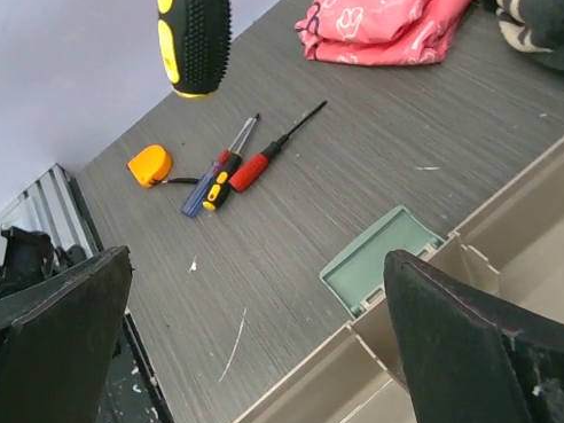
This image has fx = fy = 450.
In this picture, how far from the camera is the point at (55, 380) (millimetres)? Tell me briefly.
The point at (55, 380) sits about 96 mm away.
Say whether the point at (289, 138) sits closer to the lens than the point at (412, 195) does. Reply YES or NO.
NO
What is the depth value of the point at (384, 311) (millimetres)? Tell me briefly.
330 mm, roughly.
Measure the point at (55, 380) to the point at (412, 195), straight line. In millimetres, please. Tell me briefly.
The distance is about 428 mm.
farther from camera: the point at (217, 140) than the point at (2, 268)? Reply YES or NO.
YES
